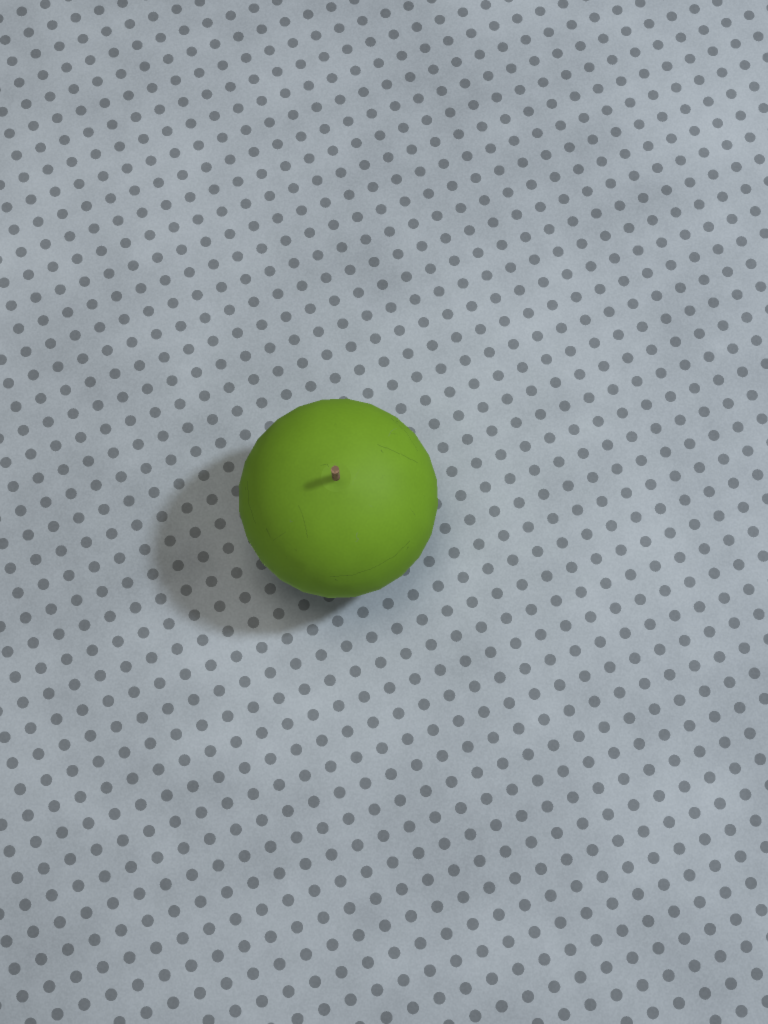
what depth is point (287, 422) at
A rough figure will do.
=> 49 cm
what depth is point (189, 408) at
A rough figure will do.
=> 55 cm
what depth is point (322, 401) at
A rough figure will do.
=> 50 cm
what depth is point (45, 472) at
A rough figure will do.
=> 54 cm
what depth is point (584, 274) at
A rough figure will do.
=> 56 cm
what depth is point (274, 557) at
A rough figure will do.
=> 49 cm
